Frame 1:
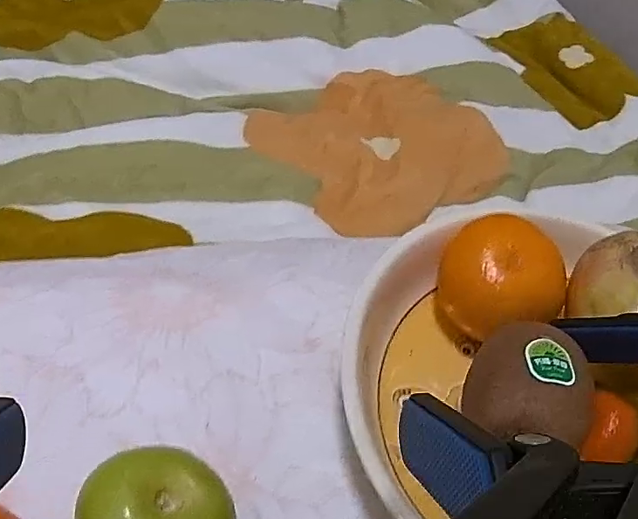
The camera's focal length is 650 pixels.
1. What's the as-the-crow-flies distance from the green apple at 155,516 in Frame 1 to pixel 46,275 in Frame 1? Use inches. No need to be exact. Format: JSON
{"result_in": 6}
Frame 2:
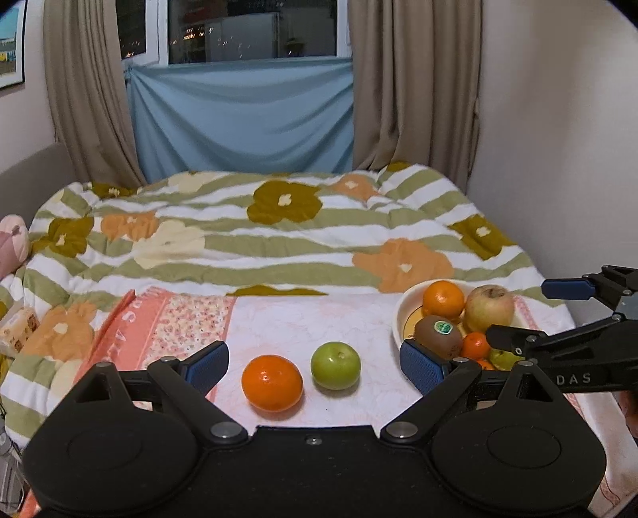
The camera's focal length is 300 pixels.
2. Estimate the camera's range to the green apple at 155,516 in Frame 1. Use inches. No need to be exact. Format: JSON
{"result_in": 7}
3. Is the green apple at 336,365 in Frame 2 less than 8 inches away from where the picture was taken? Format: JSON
{"result": false}
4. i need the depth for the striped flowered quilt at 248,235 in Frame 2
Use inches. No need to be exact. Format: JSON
{"result_in": 34}
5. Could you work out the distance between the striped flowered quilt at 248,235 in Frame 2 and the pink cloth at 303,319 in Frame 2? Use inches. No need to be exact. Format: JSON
{"result_in": 21}
